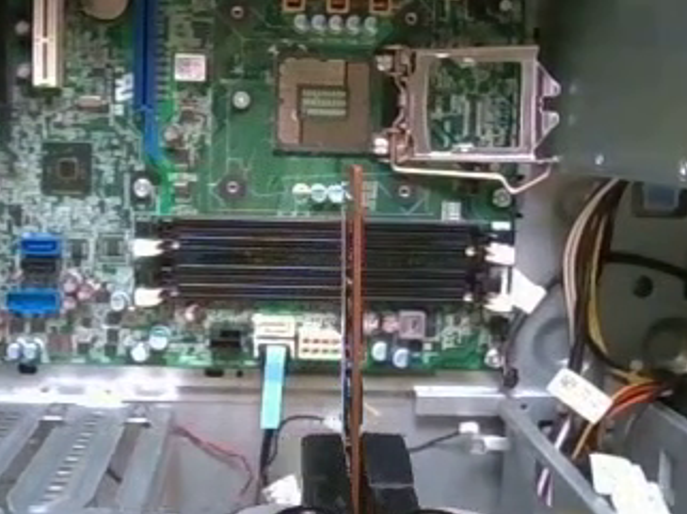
- Which lateral direction should the motherboard @ (208, 22) be displaced in so that it is horizontally centred in the frame, the camera remaining stationary?
= right
- Toward which side of the frame must the motherboard @ (208, 22) be moved to get to the processor chip @ (321, 92)? Say left or right.
= right
- Is the processor chip @ (321, 92) under 86 mm across?
= yes
